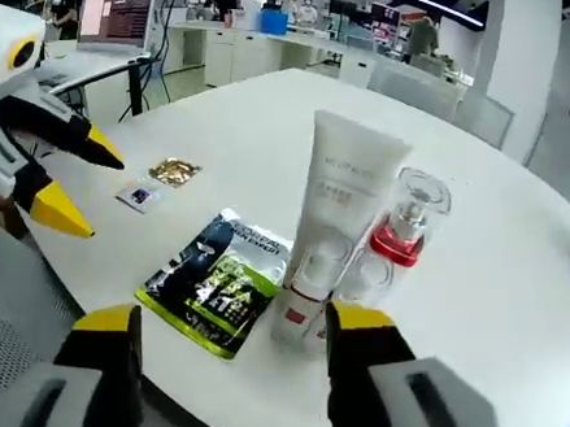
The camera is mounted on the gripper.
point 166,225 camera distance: 30.7 cm
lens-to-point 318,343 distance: 20.4 cm
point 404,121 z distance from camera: 78.7 cm
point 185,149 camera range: 44.0 cm
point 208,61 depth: 269.4 cm
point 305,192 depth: 18.2 cm
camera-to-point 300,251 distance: 20.6 cm
